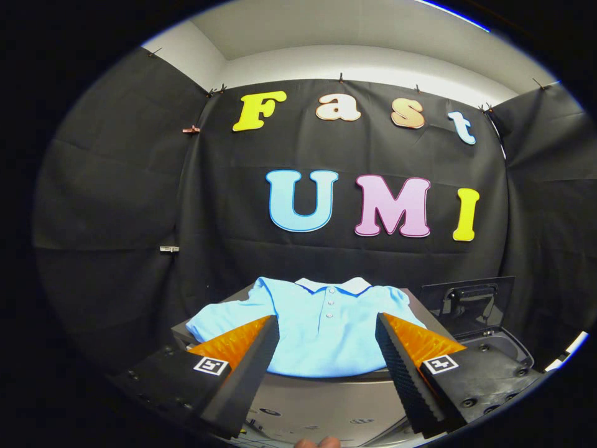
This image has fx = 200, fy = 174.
the single light blue polo shirt near x=325, y=333 distance from viewpoint:
0.220 metres.
viewer distance to the spot at x=467, y=113:
0.767 metres.
the spot at x=239, y=179 distance from viewpoint:
0.949 metres.
line length the single light blue polo shirt near x=325, y=333 to the spot at x=467, y=113:
1.535 metres.
the spot at x=323, y=169 z-depth:
0.913 metres.
Euclidean distance the spot at x=358, y=145 to the spot at x=383, y=249:
0.588 metres.
the spot at x=334, y=96 depth estimate:
0.906 metres.
